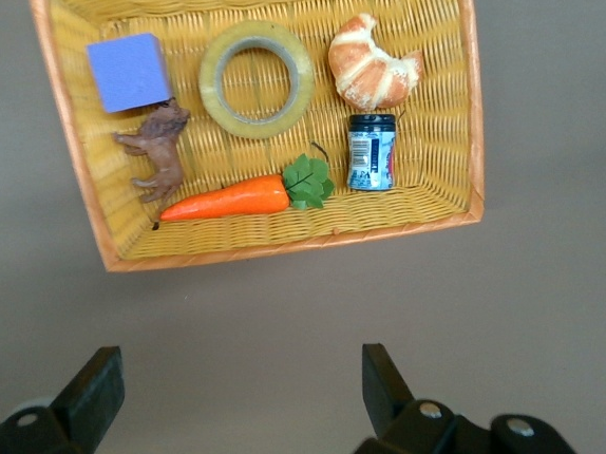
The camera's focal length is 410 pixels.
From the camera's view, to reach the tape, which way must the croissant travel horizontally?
Left
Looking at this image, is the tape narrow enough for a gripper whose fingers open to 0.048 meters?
No
